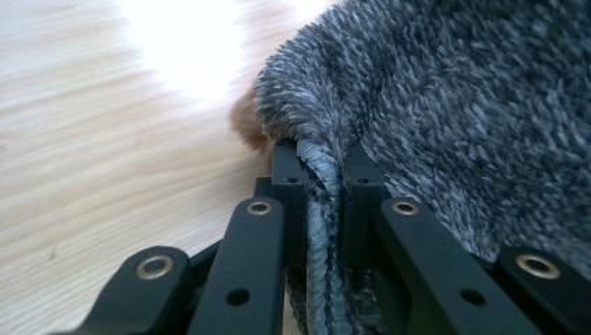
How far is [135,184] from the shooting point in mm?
185

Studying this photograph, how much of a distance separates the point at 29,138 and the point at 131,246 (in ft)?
0.37

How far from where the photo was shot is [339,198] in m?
0.09

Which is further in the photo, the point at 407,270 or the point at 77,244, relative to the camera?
the point at 77,244

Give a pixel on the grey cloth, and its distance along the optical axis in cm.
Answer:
(328,189), 9.1 cm

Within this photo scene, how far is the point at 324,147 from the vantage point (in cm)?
9.6

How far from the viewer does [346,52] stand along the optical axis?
0.13m

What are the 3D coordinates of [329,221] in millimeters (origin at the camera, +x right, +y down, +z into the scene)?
(10, 16, 90)

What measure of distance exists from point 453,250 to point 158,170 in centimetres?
17.8

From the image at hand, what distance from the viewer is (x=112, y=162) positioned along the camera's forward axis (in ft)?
0.63

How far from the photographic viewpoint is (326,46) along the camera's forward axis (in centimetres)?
12.8

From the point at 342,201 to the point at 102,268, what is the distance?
0.14 metres

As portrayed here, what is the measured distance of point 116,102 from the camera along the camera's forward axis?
223 mm

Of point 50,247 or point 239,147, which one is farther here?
point 239,147

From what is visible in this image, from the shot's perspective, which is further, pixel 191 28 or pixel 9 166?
pixel 191 28

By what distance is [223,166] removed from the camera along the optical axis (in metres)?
0.20

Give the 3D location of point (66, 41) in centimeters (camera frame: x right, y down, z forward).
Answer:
(-19.9, -11.0, 26.1)

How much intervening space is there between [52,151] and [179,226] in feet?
0.34
